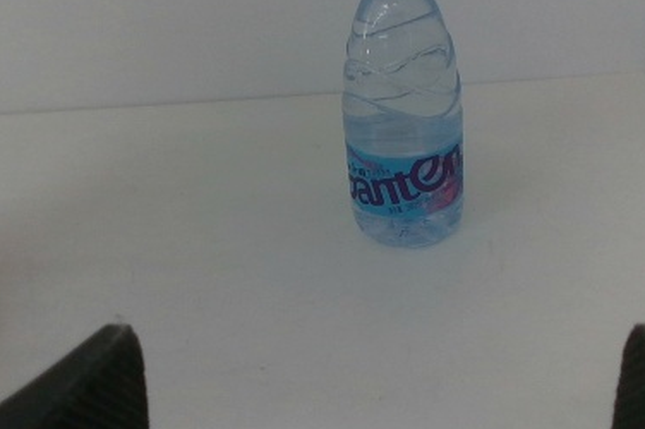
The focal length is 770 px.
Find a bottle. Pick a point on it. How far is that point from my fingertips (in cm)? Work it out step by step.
Where the fingertips would meet: at (382, 382), depth ≈ 11.9 cm
Bottle: at (402, 83), depth ≈ 39.0 cm
Ahead = object depth - fingertip depth = 39.0 - 11.9 = 27.1 cm
Right of the fingertips ≈ 2.5 cm
Down from the fingertips ≈ -7.8 cm
Total distance = √(ahead² + right² + down²) = √(27.1² + 2.5² + (-7.8)²) = 28.3 cm
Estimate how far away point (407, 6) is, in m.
0.38
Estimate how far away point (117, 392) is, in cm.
10.4
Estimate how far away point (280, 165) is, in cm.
54.0
